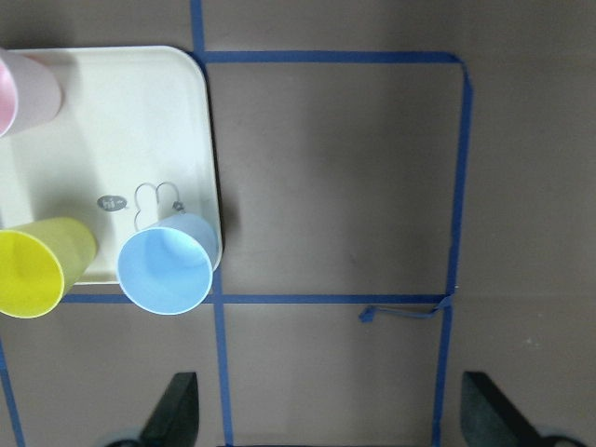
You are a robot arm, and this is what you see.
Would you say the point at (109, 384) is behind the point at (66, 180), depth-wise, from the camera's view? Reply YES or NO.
YES.

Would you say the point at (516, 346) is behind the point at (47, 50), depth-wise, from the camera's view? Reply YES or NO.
YES.

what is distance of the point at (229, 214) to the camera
423 millimetres.

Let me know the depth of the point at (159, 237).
416 millimetres.

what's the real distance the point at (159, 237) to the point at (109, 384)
190 millimetres.

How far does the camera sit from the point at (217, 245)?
410 millimetres.

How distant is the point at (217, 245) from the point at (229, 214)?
33 millimetres.

